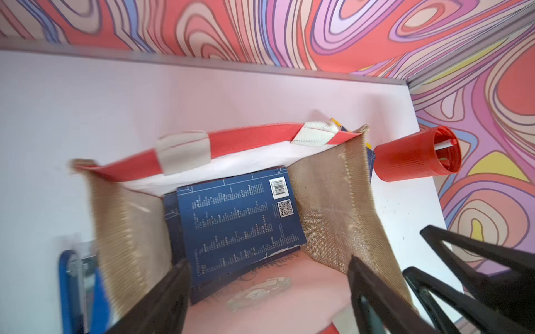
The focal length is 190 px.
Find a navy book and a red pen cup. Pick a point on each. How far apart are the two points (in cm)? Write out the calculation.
Navy book: pixel (233, 218), depth ≈ 29.3 cm
Red pen cup: pixel (407, 158), depth ≈ 45.5 cm
Gap across the image ≈ 40.5 cm
Depth gap = 45.5 - 29.3 = 16.2 cm
Distance = √(gap across the image² + depth gap²) = √(40.5² + 16.2²) = 43.6 cm
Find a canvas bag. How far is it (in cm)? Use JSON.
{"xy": [322, 153], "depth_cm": 26.2}
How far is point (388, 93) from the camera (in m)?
0.627
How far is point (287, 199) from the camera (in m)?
0.327
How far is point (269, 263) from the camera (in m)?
0.335
